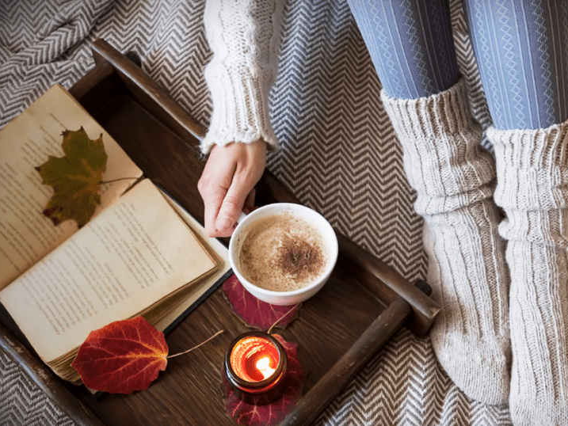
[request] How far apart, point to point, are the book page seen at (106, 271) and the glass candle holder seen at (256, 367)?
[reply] 17.1 centimeters.
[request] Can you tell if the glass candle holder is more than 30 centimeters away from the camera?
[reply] Yes.
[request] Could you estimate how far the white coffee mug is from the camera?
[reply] 64.4 centimeters.
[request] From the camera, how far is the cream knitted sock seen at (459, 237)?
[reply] 71.5 centimeters.
